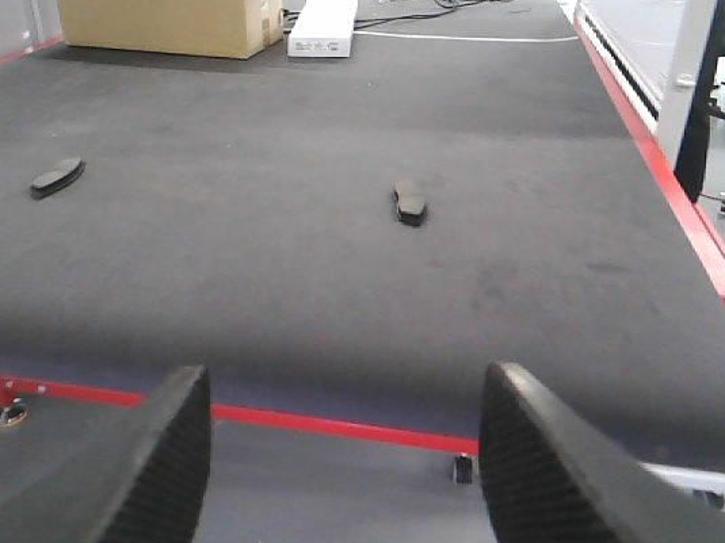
Distance (the surface at (294, 359), the surface at (4, 248)):
14.5 in.
nearer the camera, the surface at (4, 248) or the surface at (11, 152):
The surface at (4, 248).
the surface at (294, 359) distance from lens:
23.4 in.
range the surface at (549, 119) to the surface at (14, 38):
48.7 in.
distance camera to the surface at (14, 38):
60.8 in.
